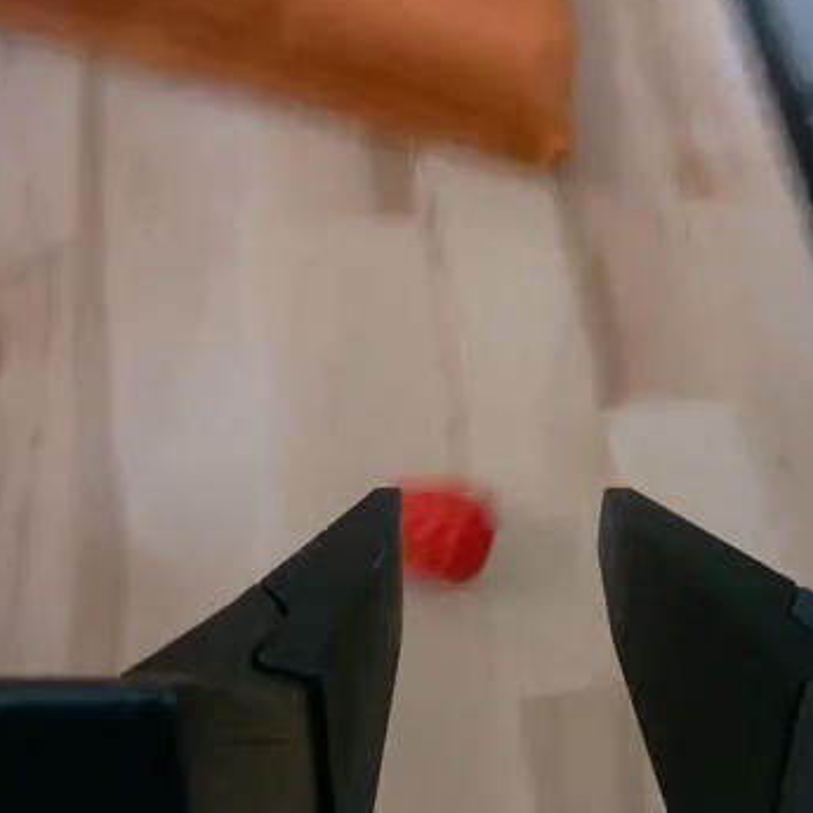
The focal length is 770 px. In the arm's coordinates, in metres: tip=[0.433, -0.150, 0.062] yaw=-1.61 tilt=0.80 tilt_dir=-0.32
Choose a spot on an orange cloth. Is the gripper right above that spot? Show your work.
Orange cloth: pixel (418, 45)
Where the gripper would land: (404, 604)
Gap right in the picture ≈ -0.003 m
Gap up in the picture ≈ 0.151 m
Picture right, in the arm's axes = (cos(yaw), sin(yaw)) = (cos(-1.61), sin(-1.61)) = (-0.039, -0.999)
Picture up, in the arm's axes = (-sin(yaw), cos(yaw)) = (0.999, -0.039)
Move = gap right × picture right + gap up × picture up = -0.003 × (-0.039, -0.999) + 0.151 × (0.999, -0.039) = (0.151, -0.003) m
Target = tip + move = (0.433, -0.150) + (0.151, -0.003) = (0.584, -0.153) m
Length of the move = √(0.151² + (-0.003)²) = 0.151 m
Lined up (within 0.02 m)? 0.151 ≥ 0.02, so no
